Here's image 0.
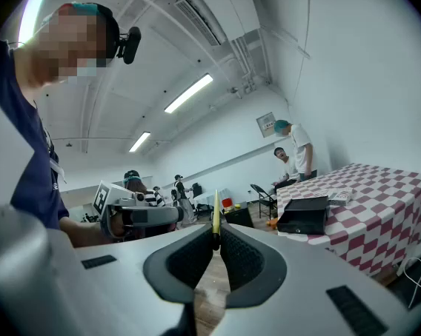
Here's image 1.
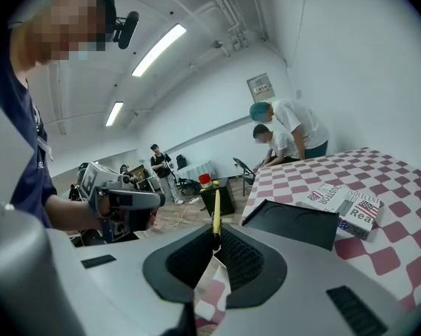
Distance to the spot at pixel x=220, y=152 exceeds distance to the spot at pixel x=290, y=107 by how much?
7.5 feet
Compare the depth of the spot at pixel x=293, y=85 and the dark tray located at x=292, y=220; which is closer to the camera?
the dark tray located at x=292, y=220
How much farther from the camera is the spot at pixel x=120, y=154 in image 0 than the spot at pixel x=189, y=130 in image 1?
2.4 feet
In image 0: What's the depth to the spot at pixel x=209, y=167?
12.0 feet
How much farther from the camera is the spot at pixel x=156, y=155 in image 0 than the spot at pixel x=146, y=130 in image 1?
3.0 feet
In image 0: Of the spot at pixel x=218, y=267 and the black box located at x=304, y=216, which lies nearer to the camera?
the black box located at x=304, y=216
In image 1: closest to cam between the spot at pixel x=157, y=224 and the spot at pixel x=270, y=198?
the spot at pixel x=270, y=198
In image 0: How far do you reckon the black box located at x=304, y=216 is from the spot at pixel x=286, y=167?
5.6 feet
